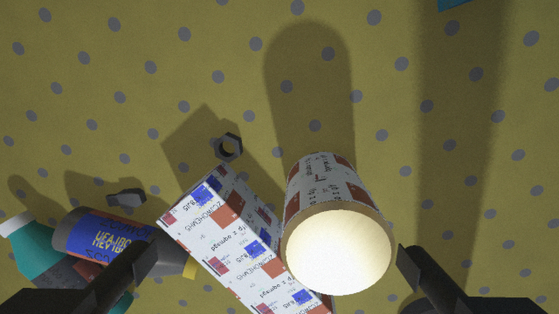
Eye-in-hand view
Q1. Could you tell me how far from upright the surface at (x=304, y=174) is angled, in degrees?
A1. approx. 0°

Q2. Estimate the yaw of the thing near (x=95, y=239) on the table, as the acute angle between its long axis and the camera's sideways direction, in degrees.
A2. approx. 17°

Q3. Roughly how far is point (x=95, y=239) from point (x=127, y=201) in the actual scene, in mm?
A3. approx. 45 mm

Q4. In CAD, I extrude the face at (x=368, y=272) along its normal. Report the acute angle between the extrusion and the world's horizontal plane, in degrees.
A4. approx. 90°

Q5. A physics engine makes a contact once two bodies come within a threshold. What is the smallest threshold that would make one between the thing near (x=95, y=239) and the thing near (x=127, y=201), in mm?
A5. approx. 8 mm

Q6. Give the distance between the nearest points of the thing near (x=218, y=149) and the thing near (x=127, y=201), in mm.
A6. approx. 101 mm

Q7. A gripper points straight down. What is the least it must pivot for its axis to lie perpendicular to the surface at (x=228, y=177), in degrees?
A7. approx. 90°

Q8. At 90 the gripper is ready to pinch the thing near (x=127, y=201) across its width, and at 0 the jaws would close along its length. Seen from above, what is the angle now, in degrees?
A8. approx. 8°

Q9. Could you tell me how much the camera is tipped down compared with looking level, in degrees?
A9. approx. 71°

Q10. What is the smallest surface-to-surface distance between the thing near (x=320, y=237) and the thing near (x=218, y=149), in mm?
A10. approx. 52 mm

